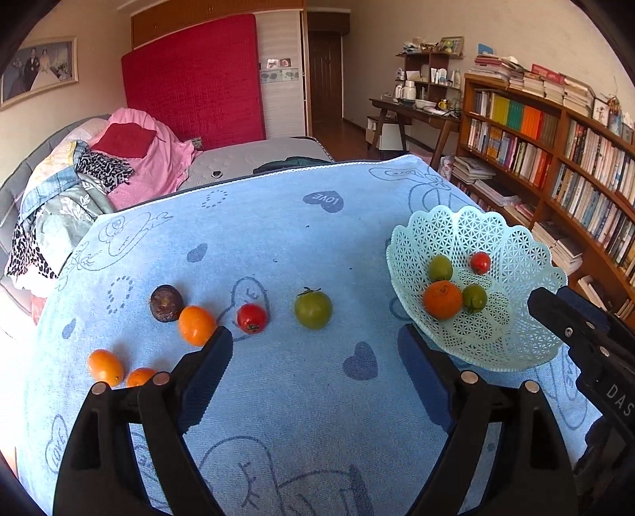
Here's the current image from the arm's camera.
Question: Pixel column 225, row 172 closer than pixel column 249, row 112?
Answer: yes

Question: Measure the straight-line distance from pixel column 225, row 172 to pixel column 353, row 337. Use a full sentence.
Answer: From pixel column 225, row 172 to pixel column 353, row 337 it is 153.7 centimetres.

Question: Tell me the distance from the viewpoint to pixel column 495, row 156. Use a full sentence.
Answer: Pixel column 495, row 156 has a depth from the camera of 117.0 centimetres.

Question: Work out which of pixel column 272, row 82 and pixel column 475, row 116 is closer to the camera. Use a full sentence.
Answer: Of pixel column 272, row 82 and pixel column 475, row 116, the one in front from the camera's view is pixel column 475, row 116.

